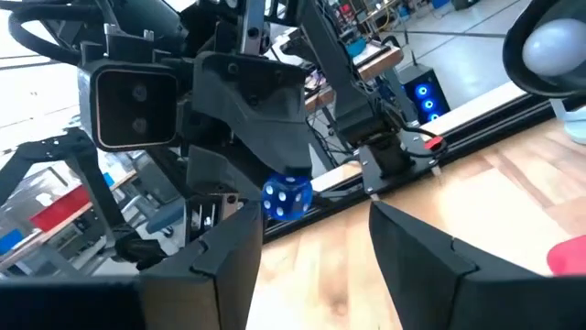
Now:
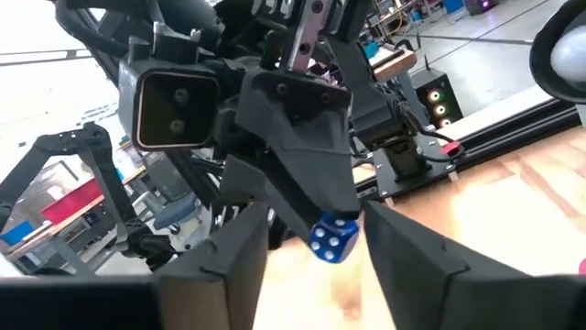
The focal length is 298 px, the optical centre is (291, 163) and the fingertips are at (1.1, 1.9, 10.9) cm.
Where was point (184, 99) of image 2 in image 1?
[143, 97]
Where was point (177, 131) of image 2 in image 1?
[140, 130]
